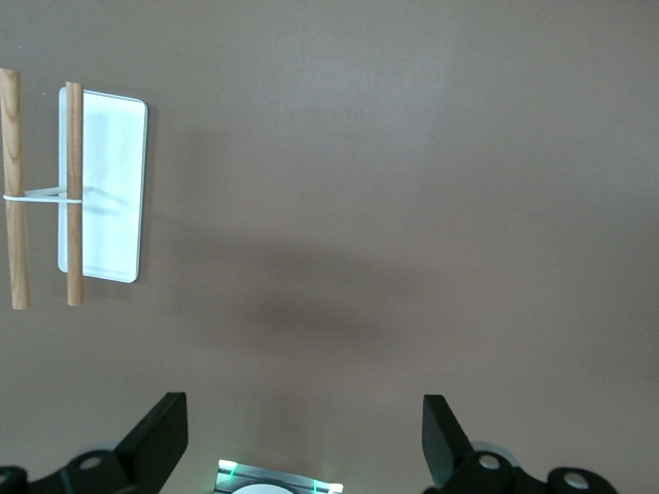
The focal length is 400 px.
1. Estimate the distance from the camera to pixel 470,322.
Roughly 21.9 inches from the viewpoint.
2. Are the camera and pixel 608,259 more than 40 inches apart? Yes or no?
no
3. Between pixel 22,247 and pixel 258,262, how far is it?
Estimated: 10.2 inches.
